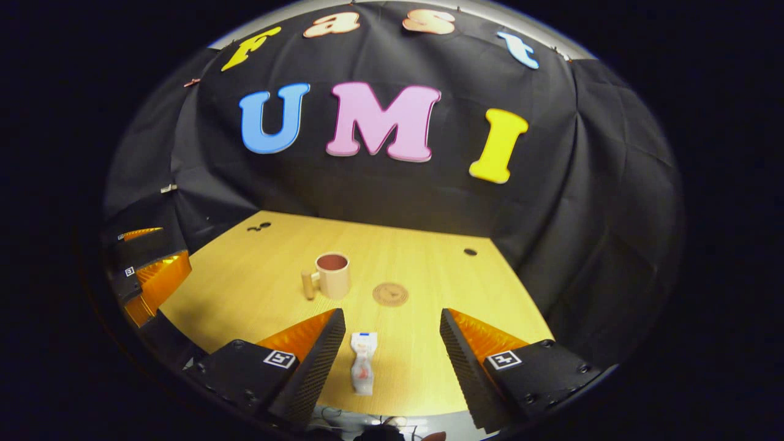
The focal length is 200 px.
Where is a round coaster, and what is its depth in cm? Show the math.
Pixel: (390, 294)
Endpoints: (373, 294), (408, 294)
Span in the image = 408 − 373 = 35 px
Physical span ≈ 8.3 cm
Depth = focal length × physical span ÷ span in the image = 200 × 8.3 ÷ 35 = 47.4 cm
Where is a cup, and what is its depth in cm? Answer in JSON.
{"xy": [331, 274], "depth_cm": 37.7}
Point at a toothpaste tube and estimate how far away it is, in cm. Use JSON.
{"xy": [363, 339], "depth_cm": 29.4}
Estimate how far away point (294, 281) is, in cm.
44.6
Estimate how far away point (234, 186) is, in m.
0.635
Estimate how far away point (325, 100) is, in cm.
50.3
